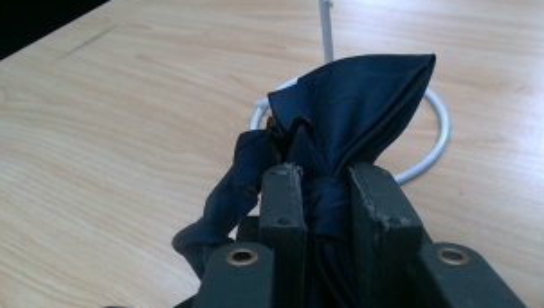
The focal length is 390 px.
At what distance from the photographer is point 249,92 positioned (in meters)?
0.326

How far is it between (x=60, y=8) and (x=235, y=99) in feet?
2.654

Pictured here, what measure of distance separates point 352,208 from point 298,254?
0.073 ft

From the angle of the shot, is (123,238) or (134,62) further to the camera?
(134,62)

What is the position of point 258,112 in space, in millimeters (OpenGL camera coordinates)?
(-10, 31, -296)

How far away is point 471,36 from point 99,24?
0.413 metres

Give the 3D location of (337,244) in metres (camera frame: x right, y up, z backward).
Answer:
(0.015, -0.021, -0.088)

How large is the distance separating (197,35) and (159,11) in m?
0.098

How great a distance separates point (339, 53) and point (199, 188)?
7.10 inches

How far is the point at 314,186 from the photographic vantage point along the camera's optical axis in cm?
9.9

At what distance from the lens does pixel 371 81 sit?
11.1cm

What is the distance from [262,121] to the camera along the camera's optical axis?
0.965ft

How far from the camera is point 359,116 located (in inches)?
4.20

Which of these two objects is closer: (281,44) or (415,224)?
(415,224)

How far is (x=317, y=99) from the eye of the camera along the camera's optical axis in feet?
0.387

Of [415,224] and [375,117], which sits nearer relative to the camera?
[415,224]

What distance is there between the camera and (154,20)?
47.3 centimetres

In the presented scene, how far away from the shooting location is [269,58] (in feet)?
1.187

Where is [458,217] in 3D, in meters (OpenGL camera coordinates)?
(0.101, -0.034, -0.205)

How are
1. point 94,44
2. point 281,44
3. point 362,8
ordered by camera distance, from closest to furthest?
point 281,44 → point 362,8 → point 94,44

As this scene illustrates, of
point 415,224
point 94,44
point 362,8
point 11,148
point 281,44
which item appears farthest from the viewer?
point 94,44

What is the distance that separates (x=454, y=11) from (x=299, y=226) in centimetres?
37.4

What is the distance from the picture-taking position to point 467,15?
0.364 m
